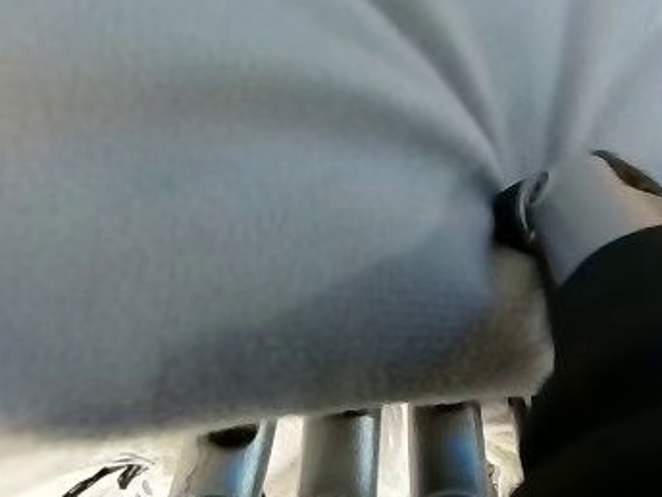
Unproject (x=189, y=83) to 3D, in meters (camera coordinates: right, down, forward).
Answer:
(-0.017, -0.020, 0.076)

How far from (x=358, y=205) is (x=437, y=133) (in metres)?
0.02

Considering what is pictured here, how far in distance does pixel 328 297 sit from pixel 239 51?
34mm

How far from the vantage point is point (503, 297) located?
0.294ft

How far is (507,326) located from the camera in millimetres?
90

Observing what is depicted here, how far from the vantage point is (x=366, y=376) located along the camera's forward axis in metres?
0.09

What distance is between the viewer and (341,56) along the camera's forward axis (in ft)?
0.27

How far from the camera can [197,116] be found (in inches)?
3.03

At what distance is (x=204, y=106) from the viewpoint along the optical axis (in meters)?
0.08

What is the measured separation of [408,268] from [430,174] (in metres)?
0.01

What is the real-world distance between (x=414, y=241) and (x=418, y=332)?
0.53 inches

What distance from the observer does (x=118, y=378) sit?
0.08 metres

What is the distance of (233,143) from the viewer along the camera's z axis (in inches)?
3.09

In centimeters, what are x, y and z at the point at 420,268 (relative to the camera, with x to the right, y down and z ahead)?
(1.3, 0.3, 8.6)
